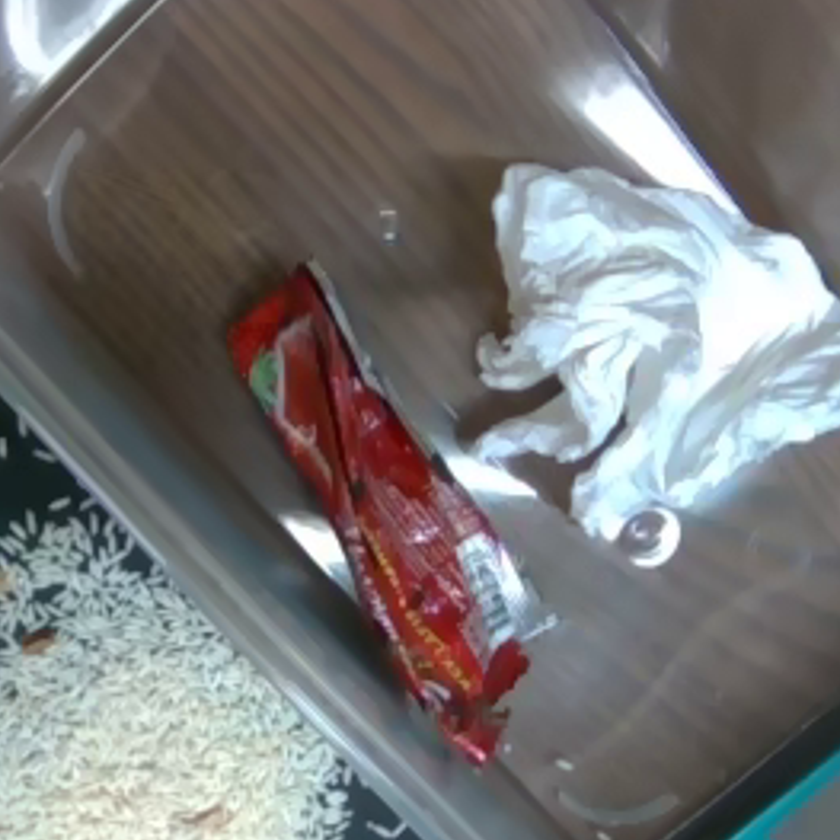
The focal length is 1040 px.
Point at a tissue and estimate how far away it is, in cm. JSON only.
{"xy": [659, 330], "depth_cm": 24.4}
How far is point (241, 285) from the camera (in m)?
0.290
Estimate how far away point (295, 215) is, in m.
0.287
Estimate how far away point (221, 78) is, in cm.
27.9
